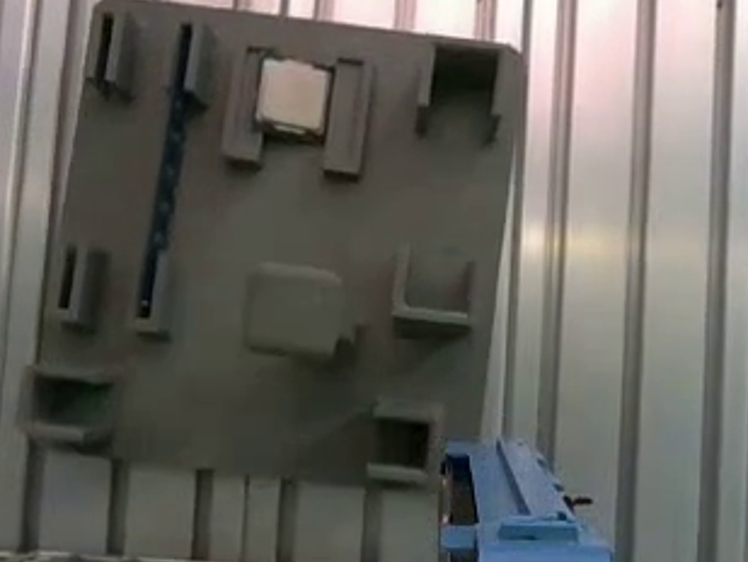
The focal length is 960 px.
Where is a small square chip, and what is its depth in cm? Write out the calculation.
Pixel: (289, 93)
Opposite edges: (289, 134), (297, 62)
Size in pixels = √((297 - 289)² + (134 - 62)²) = 72 px
Actual size ≈ 3.5 cm
Distance from the camera = focal length × actual size / size in pixels = 960 × 3.5 / 72 = 46.7 cm
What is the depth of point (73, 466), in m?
0.448
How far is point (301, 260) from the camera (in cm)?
45.1
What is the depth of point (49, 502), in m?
0.446
